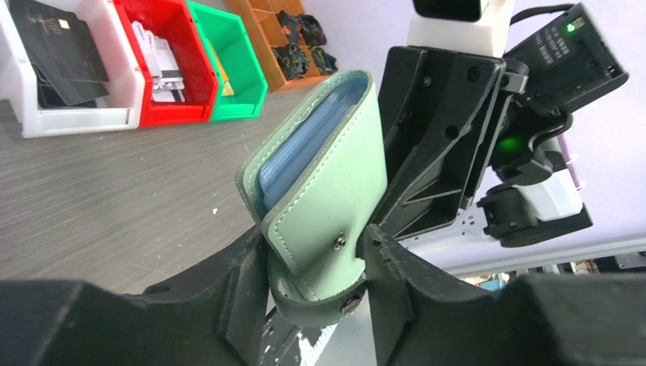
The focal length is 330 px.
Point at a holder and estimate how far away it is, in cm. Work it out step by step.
Pixel: (327, 175)
Endpoints: (303, 102), (329, 324)
Span in pixels = √((329 − 303)² + (324 − 102)²) = 224 px
Physical span ≈ 8.2 cm
Depth = focal length × physical span / span in pixels = 330 × 8.2 / 224 = 12.1 cm
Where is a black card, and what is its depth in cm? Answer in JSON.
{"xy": [57, 46], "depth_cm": 37.6}
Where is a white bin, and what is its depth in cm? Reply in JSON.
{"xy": [68, 122], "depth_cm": 35.6}
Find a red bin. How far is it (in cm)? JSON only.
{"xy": [171, 114], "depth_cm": 46.5}
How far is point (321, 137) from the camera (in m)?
0.120
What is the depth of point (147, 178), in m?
0.450
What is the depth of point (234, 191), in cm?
57.0
